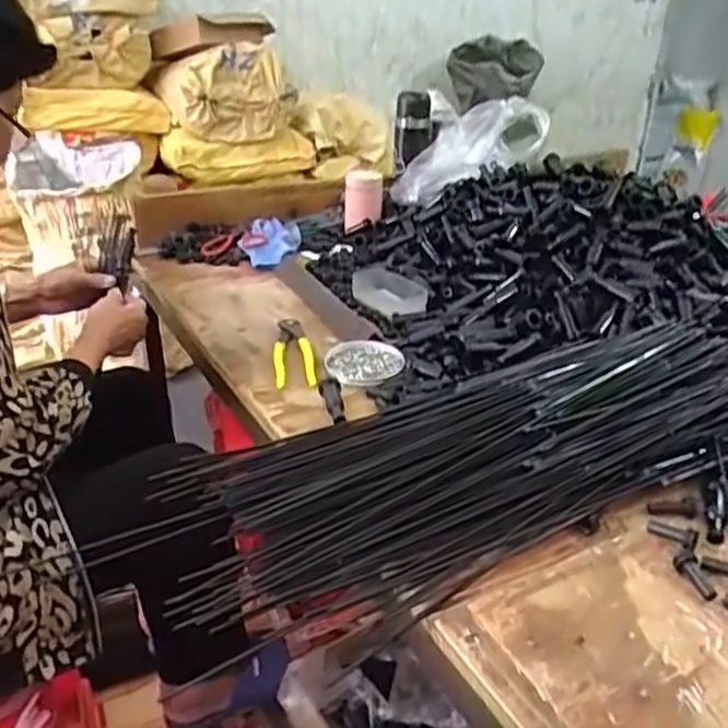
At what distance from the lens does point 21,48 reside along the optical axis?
771 mm

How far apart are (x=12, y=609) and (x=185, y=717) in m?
0.427

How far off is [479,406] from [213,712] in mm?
676

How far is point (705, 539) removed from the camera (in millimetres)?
566

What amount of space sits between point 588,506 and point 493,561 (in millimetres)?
99

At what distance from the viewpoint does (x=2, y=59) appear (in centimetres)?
75.3

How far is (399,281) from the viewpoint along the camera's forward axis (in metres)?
0.998

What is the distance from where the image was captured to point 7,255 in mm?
2125

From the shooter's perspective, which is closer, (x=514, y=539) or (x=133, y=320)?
(x=514, y=539)

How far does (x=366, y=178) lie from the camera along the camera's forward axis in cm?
120.7

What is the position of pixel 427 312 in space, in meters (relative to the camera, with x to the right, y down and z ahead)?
(0.081, -0.066, 0.909)

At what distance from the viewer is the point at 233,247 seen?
1153 millimetres

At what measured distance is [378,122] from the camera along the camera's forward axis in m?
2.181

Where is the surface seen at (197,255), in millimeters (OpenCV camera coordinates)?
(-266, -174, 1140)

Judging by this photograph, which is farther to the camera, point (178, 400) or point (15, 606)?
point (178, 400)

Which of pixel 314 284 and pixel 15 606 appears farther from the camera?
pixel 314 284

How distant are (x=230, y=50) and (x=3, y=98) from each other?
137.5cm

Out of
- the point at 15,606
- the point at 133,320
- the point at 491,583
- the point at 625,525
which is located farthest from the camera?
the point at 133,320

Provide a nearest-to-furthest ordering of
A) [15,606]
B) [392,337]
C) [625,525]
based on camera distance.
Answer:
[625,525], [15,606], [392,337]

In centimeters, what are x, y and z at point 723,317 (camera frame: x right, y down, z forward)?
(40.8, -5.3, 81.2)

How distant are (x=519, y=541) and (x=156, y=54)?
204.8 cm

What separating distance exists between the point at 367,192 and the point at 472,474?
73.3 centimetres

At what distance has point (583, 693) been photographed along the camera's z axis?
449mm
